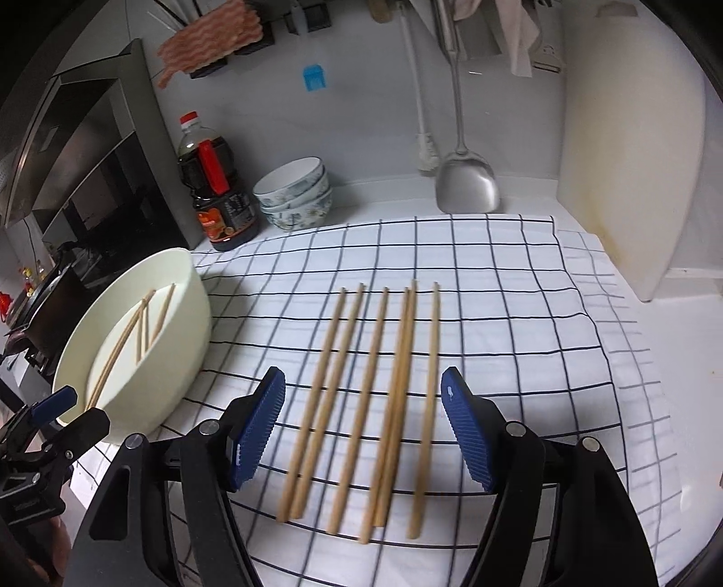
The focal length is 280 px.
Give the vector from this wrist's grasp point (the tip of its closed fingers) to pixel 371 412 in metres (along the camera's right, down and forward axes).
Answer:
(0.005, 0.044, 0.075)

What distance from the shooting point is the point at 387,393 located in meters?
0.213

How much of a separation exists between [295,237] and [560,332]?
0.358 metres

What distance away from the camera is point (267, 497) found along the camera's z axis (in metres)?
0.164

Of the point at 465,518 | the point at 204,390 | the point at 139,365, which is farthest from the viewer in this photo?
the point at 204,390

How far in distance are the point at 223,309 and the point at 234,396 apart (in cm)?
14.1

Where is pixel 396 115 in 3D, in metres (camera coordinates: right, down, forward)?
(0.051, -0.301, 0.356)

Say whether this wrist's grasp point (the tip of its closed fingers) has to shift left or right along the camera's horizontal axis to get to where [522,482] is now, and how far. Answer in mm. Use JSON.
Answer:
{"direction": "right", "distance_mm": 38}

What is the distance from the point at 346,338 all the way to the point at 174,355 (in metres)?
0.167

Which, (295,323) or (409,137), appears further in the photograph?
(409,137)

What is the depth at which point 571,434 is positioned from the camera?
0.149 m

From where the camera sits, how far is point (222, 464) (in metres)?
0.062

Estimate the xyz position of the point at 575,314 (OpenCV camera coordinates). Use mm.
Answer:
(211, 6, 217)

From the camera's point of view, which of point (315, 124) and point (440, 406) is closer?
point (440, 406)

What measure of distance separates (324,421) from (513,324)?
188mm

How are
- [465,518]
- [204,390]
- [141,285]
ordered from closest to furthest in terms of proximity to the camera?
1. [465,518]
2. [204,390]
3. [141,285]

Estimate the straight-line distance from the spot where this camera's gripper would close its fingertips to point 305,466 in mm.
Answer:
105

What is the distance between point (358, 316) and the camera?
0.912ft

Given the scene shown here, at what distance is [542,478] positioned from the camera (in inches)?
1.97

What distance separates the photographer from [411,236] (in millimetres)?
340

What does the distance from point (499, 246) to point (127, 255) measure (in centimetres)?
80.8

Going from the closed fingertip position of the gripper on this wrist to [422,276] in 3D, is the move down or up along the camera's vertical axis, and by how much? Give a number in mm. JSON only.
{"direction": "up", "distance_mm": 72}

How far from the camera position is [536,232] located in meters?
0.298

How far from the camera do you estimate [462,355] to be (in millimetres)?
225

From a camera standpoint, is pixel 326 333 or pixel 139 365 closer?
pixel 139 365

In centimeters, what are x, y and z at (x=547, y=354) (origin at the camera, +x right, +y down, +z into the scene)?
(16.1, 4.0, 20.2)

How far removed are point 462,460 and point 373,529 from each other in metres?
0.077
